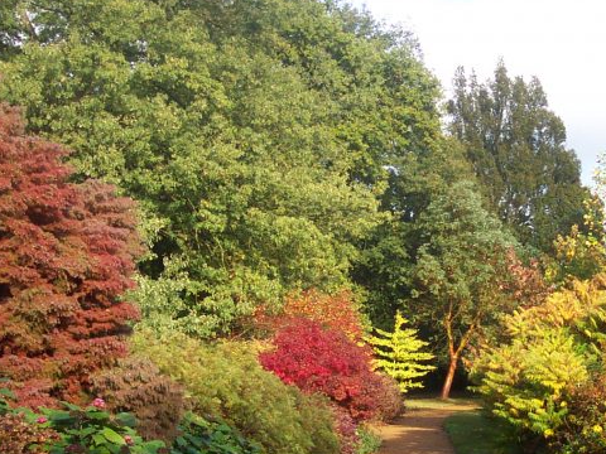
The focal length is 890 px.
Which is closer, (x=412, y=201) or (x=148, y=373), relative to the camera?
(x=148, y=373)

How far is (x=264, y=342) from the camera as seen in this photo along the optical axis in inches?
688

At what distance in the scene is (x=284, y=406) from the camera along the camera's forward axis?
1038 centimetres

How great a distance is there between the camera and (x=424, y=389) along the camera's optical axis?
37.9 m

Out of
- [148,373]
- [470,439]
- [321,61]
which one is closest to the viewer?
[148,373]

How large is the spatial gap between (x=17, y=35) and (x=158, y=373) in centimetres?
1629

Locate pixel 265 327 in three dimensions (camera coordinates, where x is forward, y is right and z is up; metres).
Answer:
(21.23, -0.87, -2.40)

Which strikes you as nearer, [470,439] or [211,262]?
[470,439]

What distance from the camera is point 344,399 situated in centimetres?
1711

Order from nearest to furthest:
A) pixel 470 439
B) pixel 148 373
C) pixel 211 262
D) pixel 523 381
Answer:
pixel 148 373, pixel 523 381, pixel 470 439, pixel 211 262

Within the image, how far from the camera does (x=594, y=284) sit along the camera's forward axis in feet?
58.4

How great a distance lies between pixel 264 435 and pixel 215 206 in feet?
40.1

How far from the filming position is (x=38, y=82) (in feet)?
63.9

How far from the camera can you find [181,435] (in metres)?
7.49

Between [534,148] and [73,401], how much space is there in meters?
38.2

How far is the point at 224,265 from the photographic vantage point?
2244cm

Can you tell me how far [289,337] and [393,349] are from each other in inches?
429

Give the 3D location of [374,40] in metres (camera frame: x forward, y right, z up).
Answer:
(33.94, 2.72, 6.98)

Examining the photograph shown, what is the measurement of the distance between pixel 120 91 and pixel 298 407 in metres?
10.9

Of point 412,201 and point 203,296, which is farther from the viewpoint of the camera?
point 412,201

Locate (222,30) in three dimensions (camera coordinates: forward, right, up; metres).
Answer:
(25.89, -2.21, 5.50)

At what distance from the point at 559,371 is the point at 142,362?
6334 mm

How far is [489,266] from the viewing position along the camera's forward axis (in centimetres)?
3236
